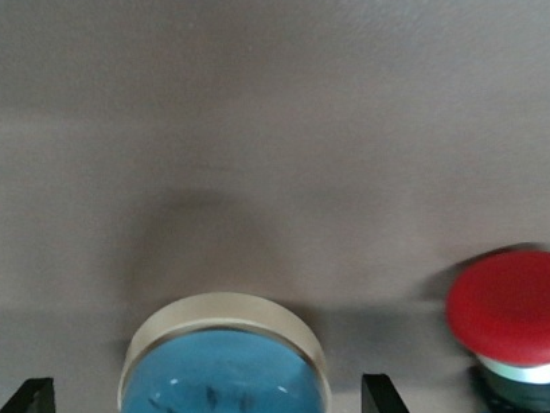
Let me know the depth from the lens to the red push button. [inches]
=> 5.1
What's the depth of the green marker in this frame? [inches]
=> No green marker in view
